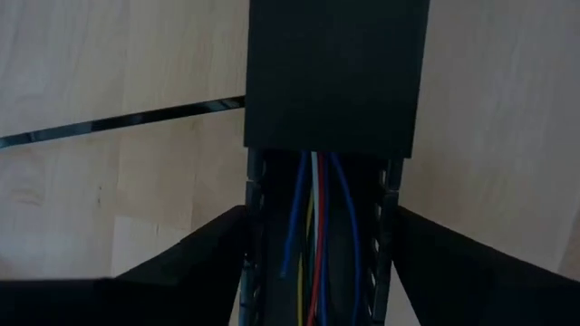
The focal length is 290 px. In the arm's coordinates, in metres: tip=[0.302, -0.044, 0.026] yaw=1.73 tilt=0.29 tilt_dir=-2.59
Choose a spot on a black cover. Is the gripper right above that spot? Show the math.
Black cover: at (335, 72)
Where the gripper would land: (319, 217)
Offset right in the image ≈ 0.005 m
Offset up in the image ≈ 0.047 m
Image right, in the arm's axes = (cos(yaw), sin(yaw)) = (cos(1.73), sin(1.73)) = (-0.159, 0.987)
Image up, in the arm's axes = (-sin(yaw), cos(yaw)) = (-0.987, -0.159)
Move = offset right * image right + offset up * image up = 0.005 * (-0.159, 0.987) + 0.047 * (-0.987, -0.159) = (-0.047, -0.003) m
Target = tip + move = (0.302, -0.044) + (-0.047, -0.003) = (0.255, -0.047) m
Length of the move = sqrt((-0.047)^2 + (-0.003)^2) = 0.047 m
Lined up (within 0.02 m)? 0.047 >= 0.02, so no
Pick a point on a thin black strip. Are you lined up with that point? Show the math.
Thin black strip: at (119, 122)
Where the gripper would land: (319, 217)
Offset right in the image ≈ -0.100 m
Offset up in the image ≈ 0.038 m
Image right, in the arm's axes = (cos(yaw), sin(yaw)) = (cos(1.73), sin(1.73)) = (-0.159, 0.987)
Image up, in the arm's axes = (-sin(yaw), cos(yaw)) = (-0.987, -0.159)
Move = offset right * image right + offset up * image up = -0.100 * (-0.159, 0.987) + 0.038 * (-0.987, -0.159) = (-0.022, -0.105) m
Target = tip + move = (0.302, -0.044) + (-0.022, -0.105) = (0.280, -0.149) m
Length of the move = sqrt((-0.022)^2 + (-0.105)^2) = 0.107 m
Lined up (within 0.02 m)? 0.107 >= 0.02, so no
